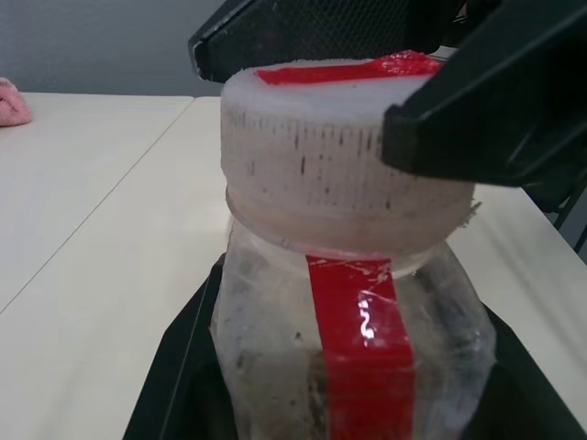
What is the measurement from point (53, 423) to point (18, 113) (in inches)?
18.39

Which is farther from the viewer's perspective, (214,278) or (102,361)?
(102,361)

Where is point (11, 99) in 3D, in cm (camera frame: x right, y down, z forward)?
(-38.2, -16.3, 48.0)

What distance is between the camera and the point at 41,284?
0.255m

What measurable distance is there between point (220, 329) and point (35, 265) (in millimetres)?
279

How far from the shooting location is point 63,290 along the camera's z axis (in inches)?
9.88

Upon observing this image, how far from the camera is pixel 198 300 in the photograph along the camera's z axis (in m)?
0.068

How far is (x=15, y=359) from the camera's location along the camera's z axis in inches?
8.17

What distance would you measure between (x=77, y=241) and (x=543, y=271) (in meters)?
0.365

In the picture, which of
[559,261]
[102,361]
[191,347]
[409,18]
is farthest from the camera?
[559,261]

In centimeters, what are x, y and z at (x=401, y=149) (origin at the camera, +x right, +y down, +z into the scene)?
(1.6, -1.1, 5.5)

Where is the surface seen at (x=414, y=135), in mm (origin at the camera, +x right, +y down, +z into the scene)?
(18, -13, 54)

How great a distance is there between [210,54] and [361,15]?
34mm

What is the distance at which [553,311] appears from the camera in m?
0.241

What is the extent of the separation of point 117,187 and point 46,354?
192 mm

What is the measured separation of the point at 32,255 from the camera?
27.9cm

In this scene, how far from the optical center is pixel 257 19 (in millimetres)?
67

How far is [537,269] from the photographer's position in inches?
10.70

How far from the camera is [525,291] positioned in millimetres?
254

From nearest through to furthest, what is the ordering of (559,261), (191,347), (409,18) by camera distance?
(191,347), (409,18), (559,261)

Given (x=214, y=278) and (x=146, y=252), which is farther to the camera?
(x=146, y=252)

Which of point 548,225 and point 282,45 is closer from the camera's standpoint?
point 282,45
